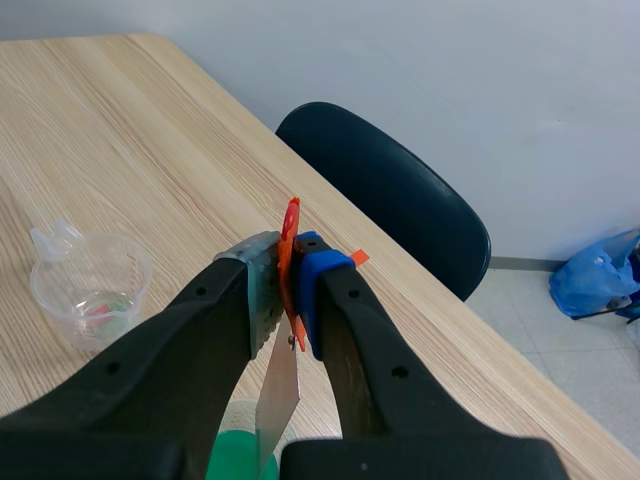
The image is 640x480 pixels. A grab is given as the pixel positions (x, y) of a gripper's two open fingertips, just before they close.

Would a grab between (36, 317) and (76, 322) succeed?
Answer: No

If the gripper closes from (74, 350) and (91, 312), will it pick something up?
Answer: Yes

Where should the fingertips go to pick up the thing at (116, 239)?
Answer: [[19, 261], [80, 286]]

